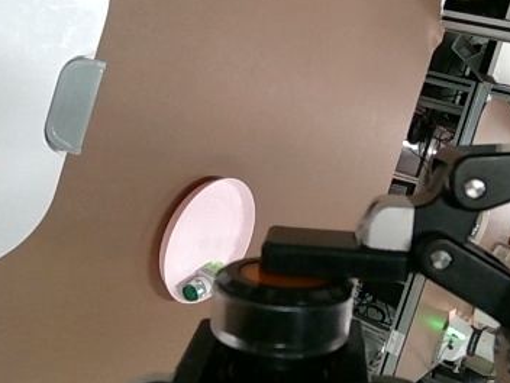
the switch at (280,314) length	3 centimetres
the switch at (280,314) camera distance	13 centimetres
